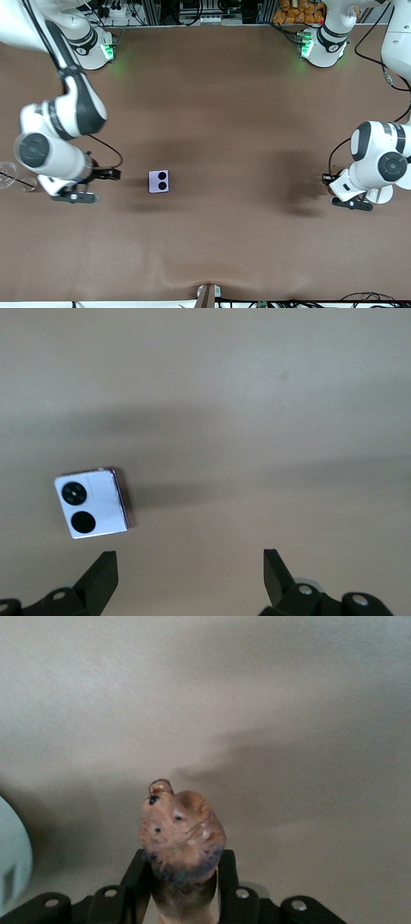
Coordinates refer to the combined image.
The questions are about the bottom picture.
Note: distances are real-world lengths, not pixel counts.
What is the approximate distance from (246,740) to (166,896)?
10.6cm

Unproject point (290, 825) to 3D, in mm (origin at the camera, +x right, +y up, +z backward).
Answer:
(56, -37, -217)

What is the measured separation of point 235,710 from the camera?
0.19 m

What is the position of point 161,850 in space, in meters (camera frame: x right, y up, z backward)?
(-0.015, -0.027, -0.111)

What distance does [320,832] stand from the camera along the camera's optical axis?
0.22 m

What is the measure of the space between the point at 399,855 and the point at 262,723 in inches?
5.27

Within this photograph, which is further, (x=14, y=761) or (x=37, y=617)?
(x=14, y=761)

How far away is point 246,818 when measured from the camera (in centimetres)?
21.6

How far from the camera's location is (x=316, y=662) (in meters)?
0.18

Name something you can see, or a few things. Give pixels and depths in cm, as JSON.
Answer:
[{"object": "reddish-brown lion statue", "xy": [183, 836], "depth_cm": 10.9}]

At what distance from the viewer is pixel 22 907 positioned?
10.9 centimetres

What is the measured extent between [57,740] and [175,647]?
0.307ft

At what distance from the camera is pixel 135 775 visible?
207 mm

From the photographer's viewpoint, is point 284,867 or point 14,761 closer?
point 14,761

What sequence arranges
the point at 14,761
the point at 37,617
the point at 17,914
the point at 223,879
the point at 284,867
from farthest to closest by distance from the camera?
the point at 284,867 → the point at 14,761 → the point at 37,617 → the point at 223,879 → the point at 17,914

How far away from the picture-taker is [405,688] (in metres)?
0.19

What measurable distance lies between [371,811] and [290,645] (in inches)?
4.74

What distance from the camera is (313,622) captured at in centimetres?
17.8
